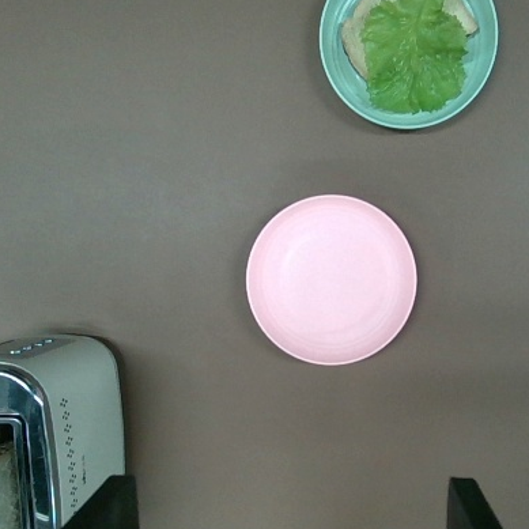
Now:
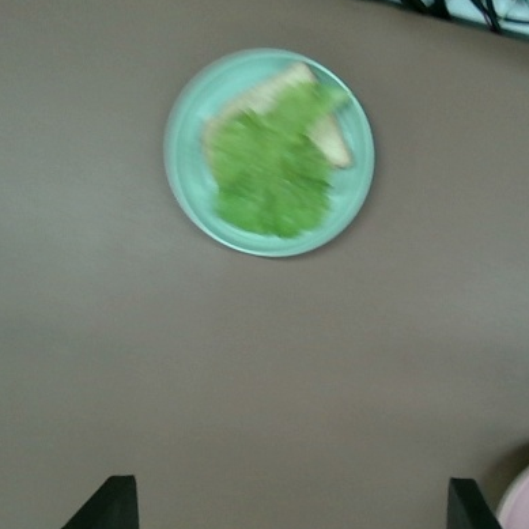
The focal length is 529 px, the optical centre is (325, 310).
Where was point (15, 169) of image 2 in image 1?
[190, 108]
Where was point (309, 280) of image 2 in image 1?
[458, 143]
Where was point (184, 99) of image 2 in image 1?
[320, 10]
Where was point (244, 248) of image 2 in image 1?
[399, 125]
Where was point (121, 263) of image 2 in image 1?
[296, 166]
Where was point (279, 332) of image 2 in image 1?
[442, 194]
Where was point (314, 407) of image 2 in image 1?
[485, 252]
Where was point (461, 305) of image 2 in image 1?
out of view
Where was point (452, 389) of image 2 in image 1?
out of view
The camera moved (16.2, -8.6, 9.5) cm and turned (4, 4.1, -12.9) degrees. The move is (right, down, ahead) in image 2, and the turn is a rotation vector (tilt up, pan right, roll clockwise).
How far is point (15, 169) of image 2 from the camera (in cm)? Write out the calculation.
Same point in image 1: (190, 108)
Lens distortion: small
With the camera's turn undone = (190, 108) rotated by (-4, -4.1, 12.9) degrees = (198, 117)
Shift in x = 198 - 15 = 183 px
Pixels from centre = 198 - 325 = -127 px
Depth = (focal length * move right - pixels from centre * move ahead) / shift = (529 * 16.2 - (-127) * 9.5) / 183 = (8569.8 - (-1206.5)) / 183 = 9776.3 / 183 = 53.4 cm
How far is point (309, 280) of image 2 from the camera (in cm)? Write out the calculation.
Same point in image 1: (458, 143)
Lens distortion: small
With the camera's turn undone = (458, 143) rotated by (-4, -4.1, 12.9) degrees = (445, 213)
Shift in x = 445 - 309 = 136 px
Pixels from centre = 445 - 325 = 120 px
Depth = (focal length * move right - pixels from centre * move ahead) / shift = (529 * 16.2 - 120 * 9.5) / 136 = (8569.8 - 1140) / 136 = 7429.8 / 136 = 54.6 cm
